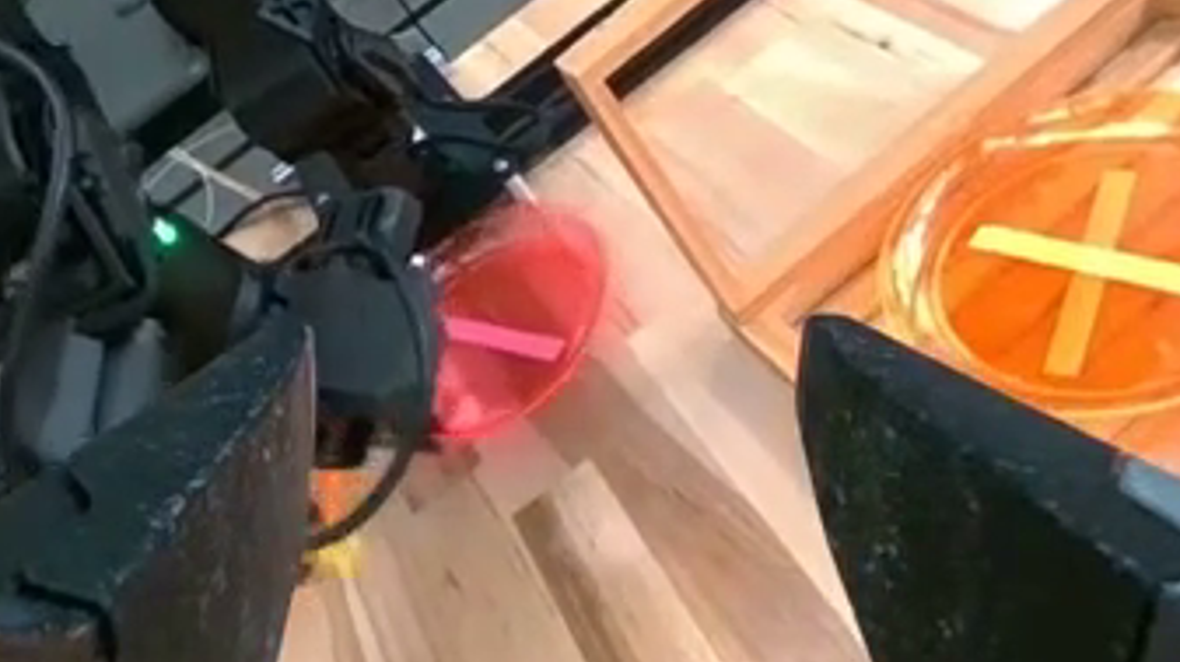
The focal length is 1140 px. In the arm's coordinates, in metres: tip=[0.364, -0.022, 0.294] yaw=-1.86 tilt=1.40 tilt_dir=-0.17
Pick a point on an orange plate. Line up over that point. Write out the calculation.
Orange plate: at (1118, 243)
Spot straight below the gripper: below the picture
Gap right in the picture ≈ 0.105 m
Gap up in the picture ≈ 0.266 m
Picture right, in the arm's axes = (cos(yaw), sin(yaw)) = (cos(-1.86), sin(-1.86)) = (-0.285, -0.958)
Picture up, in the arm's axes = (-sin(yaw), cos(yaw)) = (0.958, -0.285)
Move = gap right × picture right + gap up × picture up = 0.105 × (-0.285, -0.958) + 0.266 × (0.958, -0.285) = (0.225, -0.176) m
New position = tip + move = (0.364, -0.022) + (0.225, -0.176) = (0.589, -0.198) m
Distance to move = √(0.225² + (-0.176)²) = 0.286 m
Lined up to begin with (within 0.02 m)? 0.286 ≥ 0.02, so no
